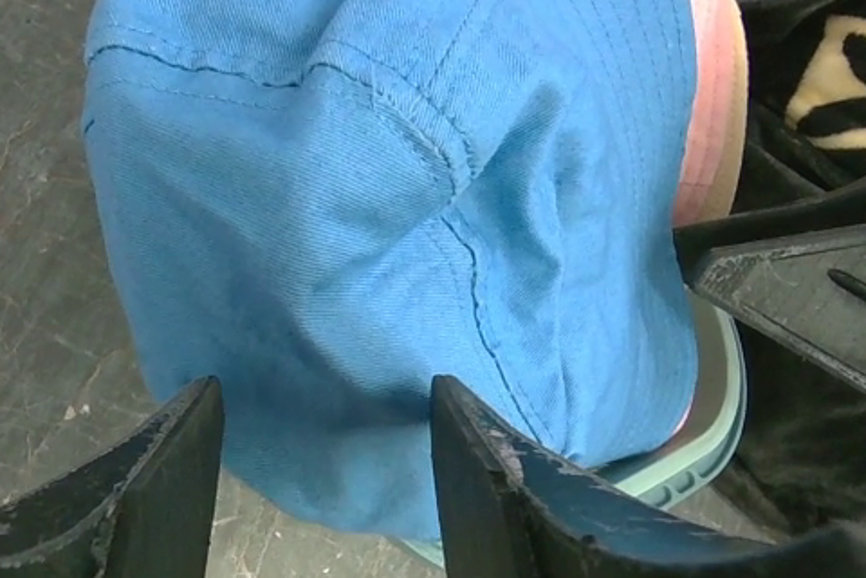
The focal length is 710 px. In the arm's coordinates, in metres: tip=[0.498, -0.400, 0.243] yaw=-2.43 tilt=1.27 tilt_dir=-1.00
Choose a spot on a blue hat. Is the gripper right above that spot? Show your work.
Blue hat: pixel (388, 89)
Where the gripper would land: (322, 385)
Gap right in the image ≈ -0.005 m, after correcting for the viewing angle (in raw pixels, the point is right of the landing spot)
Gap up in the image ≈ 0.046 m
Image right, in the arm's axes = (cos(yaw), sin(yaw)) = (cos(-2.43), sin(-2.43)) = (-0.757, -0.653)
Image up, in the arm's axes = (-sin(yaw), cos(yaw)) = (0.653, -0.757)
Move = gap right * image right + gap up * image up = -0.005 * (-0.757, -0.653) + 0.046 * (0.653, -0.757) = (0.034, -0.032) m
Target = tip + move = (0.498, -0.400) + (0.034, -0.032) = (0.532, -0.432) m
Length of the move = sqrt(0.034^2 + (-0.032)^2) = 0.047 m
Lined up (within 0.02 m)? 0.047 >= 0.02, so no
